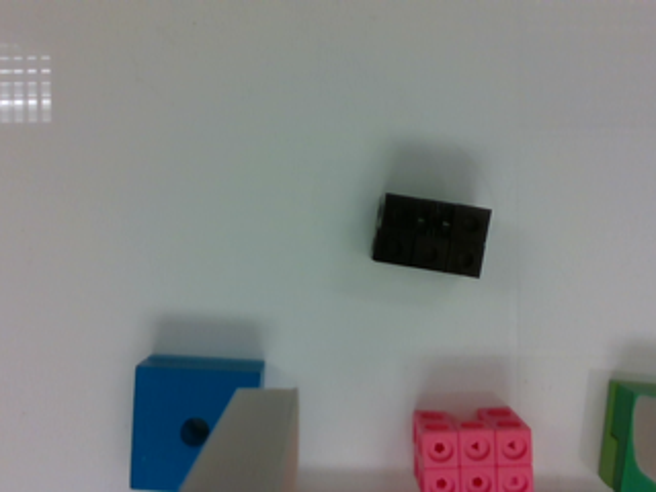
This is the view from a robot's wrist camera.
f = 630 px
Question: Give me the depth of the surface at (253, 191). Round it. Write numbers in words.
Answer: Thirty-eight centimetres.

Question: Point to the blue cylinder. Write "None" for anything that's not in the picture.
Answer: None

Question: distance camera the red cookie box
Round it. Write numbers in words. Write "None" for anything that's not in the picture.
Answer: None

Question: Distance between the surface at (517, 329) and the blue block seen at (179, 408) please
Round it. Write numbers in words. Write "None" for anything that's not in the picture.
Answer: Twenty centimetres.

